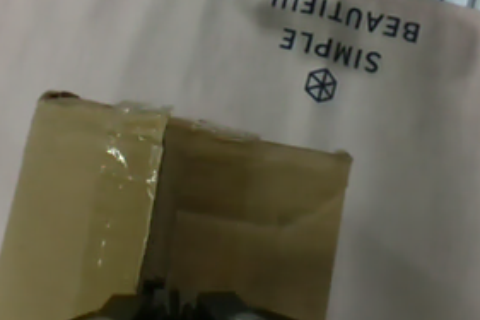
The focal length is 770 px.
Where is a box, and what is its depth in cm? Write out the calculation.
Location: (106, 219)
Opposite edges: (9, 219), (330, 274)
Apparent size = sqrt((330 - 9)^2 + (274 - 219)^2) = 326 px
Real size ≈ 9.8 cm
Depth = focal length * real size / apparent size = 770 * 9.8 / 326 = 23.1 cm
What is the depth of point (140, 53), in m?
0.41
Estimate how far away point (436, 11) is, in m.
0.41
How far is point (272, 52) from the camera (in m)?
0.41
